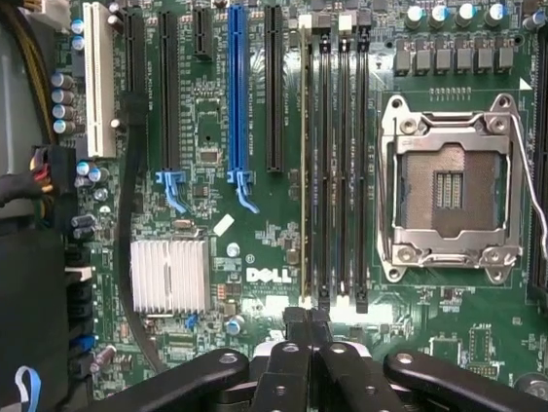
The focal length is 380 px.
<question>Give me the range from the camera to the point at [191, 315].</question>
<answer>around 23.2 cm</answer>
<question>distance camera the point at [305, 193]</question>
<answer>around 21.5 cm</answer>
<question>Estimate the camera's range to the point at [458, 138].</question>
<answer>around 19.8 cm</answer>
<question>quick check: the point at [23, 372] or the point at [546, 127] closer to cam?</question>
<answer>the point at [23, 372]</answer>
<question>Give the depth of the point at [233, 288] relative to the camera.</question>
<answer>around 22.9 cm</answer>
